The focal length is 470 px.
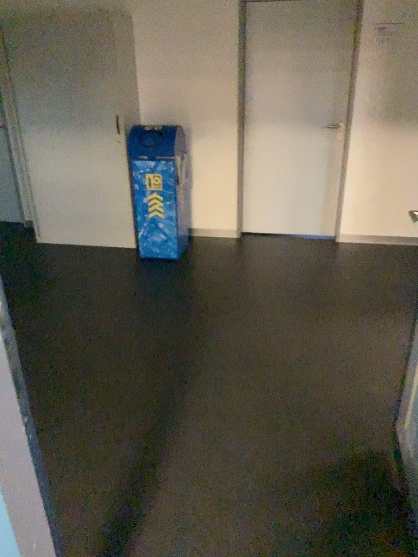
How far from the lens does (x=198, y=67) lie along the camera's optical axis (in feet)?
13.0

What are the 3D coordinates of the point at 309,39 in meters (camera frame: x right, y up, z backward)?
(0.83, 1.92, -3.84)

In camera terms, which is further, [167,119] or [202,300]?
[167,119]

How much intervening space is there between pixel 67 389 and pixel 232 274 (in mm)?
1710

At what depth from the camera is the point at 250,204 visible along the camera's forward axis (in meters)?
4.51

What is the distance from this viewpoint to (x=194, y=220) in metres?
4.49

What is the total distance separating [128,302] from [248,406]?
4.47 feet

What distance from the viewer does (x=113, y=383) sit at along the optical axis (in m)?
2.44

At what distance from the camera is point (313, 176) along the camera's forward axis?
4.30 m

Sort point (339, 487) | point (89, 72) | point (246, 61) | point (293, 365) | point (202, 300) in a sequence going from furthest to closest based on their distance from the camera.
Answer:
point (246, 61), point (89, 72), point (202, 300), point (293, 365), point (339, 487)

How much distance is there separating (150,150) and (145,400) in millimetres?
2128

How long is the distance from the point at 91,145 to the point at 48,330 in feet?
5.89

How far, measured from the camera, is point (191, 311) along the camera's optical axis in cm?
318

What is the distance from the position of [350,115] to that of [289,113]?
20.7 inches

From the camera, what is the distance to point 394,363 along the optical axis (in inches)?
101

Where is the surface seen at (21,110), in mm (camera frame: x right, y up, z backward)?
(-1611, 1397, -4031)

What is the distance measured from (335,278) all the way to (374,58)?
178 centimetres

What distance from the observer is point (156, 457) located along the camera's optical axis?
197 centimetres

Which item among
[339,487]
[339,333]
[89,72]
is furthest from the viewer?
[89,72]

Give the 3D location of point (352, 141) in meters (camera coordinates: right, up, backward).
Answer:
(1.23, 1.12, -3.98)

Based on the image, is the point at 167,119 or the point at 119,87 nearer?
the point at 119,87

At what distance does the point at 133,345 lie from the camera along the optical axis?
2.78m
